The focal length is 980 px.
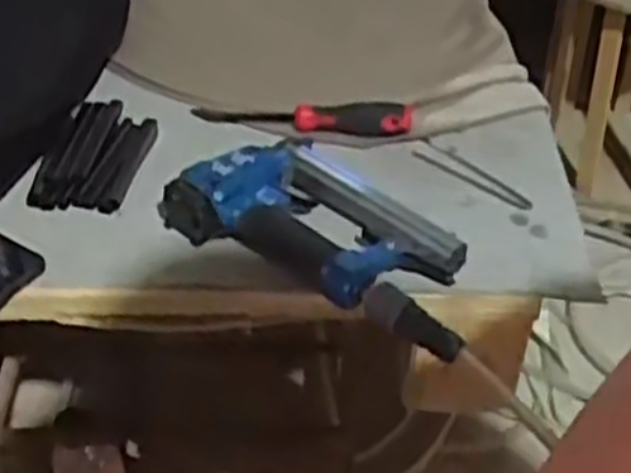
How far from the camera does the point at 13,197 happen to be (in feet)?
2.66

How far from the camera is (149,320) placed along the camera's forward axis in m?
0.74

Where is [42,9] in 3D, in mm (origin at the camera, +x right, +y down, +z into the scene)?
(-327, -272, 1169)

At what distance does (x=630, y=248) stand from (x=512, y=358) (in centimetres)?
69.7

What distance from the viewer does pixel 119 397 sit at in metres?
1.04

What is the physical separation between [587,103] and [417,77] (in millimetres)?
614

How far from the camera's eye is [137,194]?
2.686 feet

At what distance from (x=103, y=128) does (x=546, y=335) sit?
0.66 metres

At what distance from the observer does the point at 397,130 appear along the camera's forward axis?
0.84 m

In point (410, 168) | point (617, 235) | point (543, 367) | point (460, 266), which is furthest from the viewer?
point (617, 235)

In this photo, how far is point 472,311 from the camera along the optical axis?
0.73 metres

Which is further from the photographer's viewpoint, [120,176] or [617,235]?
[617,235]

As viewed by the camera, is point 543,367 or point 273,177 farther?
point 543,367

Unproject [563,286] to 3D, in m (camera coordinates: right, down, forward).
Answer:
(0.183, 0.037, 0.722)

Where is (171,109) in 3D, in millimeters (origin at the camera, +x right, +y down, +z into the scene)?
(-133, -117, 902)

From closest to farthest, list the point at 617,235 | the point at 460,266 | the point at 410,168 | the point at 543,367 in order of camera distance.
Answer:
the point at 460,266, the point at 410,168, the point at 543,367, the point at 617,235

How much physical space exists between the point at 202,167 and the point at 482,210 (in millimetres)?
226

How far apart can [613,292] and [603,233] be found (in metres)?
0.11

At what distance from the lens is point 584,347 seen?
49.74 inches

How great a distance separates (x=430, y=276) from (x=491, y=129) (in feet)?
0.72

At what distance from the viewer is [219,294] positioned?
716 mm

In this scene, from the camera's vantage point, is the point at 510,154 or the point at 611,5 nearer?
the point at 510,154

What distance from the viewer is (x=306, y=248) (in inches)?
28.53
